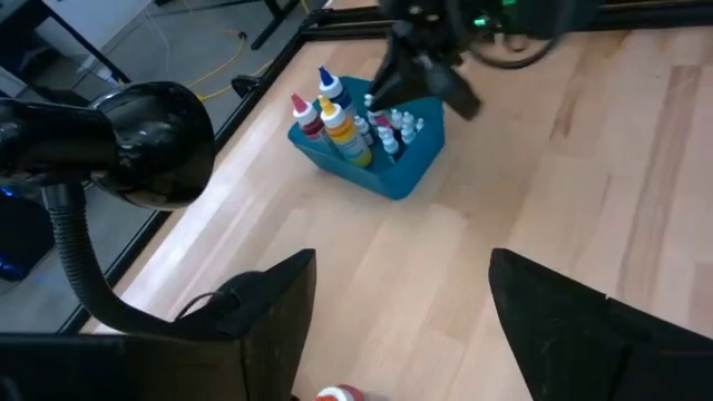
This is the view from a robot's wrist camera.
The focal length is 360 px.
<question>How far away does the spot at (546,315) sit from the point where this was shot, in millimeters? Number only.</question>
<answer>72</answer>
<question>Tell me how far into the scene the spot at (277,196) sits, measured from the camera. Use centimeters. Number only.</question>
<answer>52.9</answer>
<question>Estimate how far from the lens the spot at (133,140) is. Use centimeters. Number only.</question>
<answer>30.3</answer>
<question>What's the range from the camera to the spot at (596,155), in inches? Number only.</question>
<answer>14.7</answer>
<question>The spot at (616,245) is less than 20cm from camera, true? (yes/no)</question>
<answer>No.</answer>
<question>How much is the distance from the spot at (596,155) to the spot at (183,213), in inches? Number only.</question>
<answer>23.1</answer>
